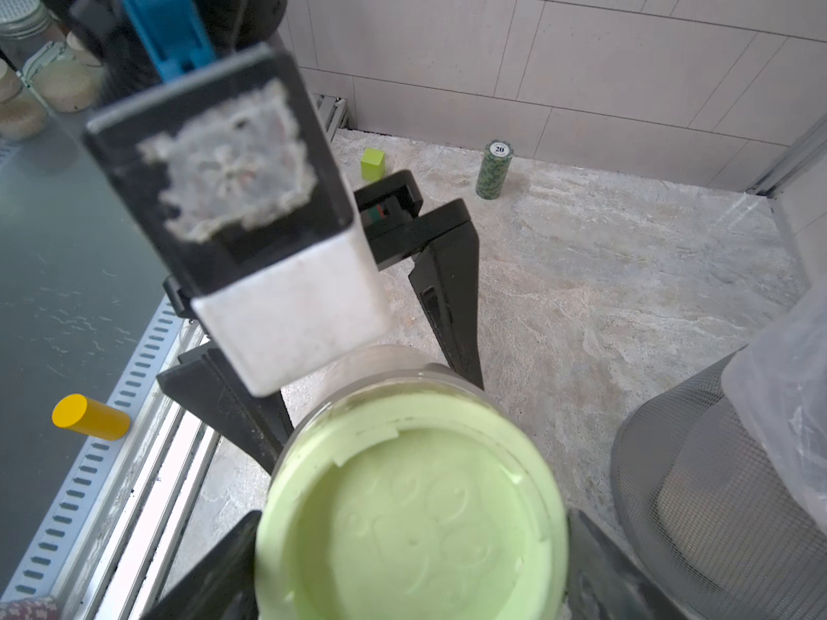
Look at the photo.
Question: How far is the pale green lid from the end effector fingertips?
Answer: 0.8 centimetres

